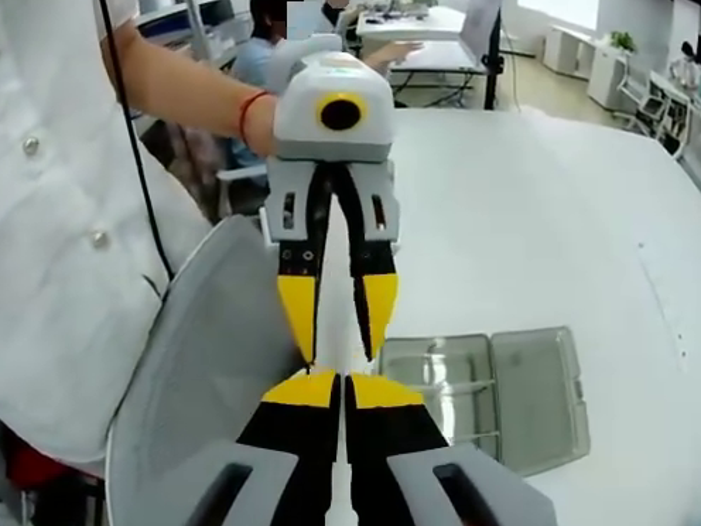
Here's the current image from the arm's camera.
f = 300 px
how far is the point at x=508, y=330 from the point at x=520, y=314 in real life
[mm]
30 millimeters or so.
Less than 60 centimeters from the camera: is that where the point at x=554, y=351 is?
yes
